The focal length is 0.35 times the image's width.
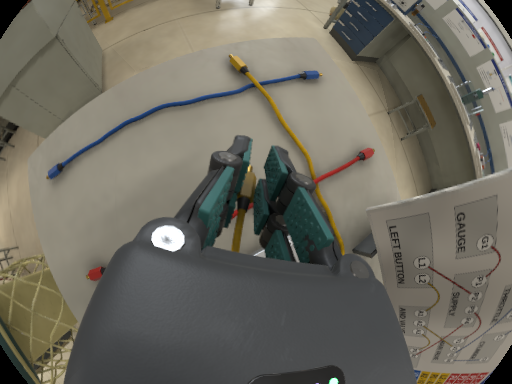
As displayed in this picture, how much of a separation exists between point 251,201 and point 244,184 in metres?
0.01

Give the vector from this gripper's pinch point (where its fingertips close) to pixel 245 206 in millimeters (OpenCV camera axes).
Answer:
(-5, 19, 10)

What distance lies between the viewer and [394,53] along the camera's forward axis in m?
1.17

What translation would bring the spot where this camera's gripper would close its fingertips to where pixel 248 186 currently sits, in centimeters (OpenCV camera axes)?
(-0.3, 0.4, 1.7)

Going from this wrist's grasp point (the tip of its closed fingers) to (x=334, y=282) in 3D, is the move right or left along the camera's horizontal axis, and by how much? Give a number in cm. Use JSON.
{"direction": "right", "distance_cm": 2.3}

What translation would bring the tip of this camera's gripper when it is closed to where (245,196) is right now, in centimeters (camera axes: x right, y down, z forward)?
(-0.6, 1.2, 1.2)

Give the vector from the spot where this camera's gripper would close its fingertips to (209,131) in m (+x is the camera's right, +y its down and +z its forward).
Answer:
(-0.053, -0.064, 0.073)

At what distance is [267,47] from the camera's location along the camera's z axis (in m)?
0.23

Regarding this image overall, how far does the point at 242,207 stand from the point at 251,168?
43 mm

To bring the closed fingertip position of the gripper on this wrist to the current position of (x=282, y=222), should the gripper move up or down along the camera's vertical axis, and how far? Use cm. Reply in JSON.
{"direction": "down", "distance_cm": 2.6}

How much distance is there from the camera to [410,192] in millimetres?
1363

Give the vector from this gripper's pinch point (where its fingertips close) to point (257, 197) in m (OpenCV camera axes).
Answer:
(0.004, 0.012, 0.007)

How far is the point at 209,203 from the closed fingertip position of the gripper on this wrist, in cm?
7.7

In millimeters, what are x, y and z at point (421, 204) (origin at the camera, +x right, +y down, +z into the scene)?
(172, 13, 130)

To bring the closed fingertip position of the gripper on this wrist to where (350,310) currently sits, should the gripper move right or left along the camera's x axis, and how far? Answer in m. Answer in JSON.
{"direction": "right", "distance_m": 0.025}

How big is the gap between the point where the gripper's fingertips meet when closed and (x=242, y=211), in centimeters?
2.6

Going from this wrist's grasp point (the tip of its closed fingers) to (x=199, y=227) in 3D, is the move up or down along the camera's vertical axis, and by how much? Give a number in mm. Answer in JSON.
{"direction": "down", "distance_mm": 19}

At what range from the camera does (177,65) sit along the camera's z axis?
0.653 feet

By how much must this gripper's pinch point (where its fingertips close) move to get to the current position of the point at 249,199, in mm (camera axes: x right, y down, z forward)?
(-3, 14, 14)
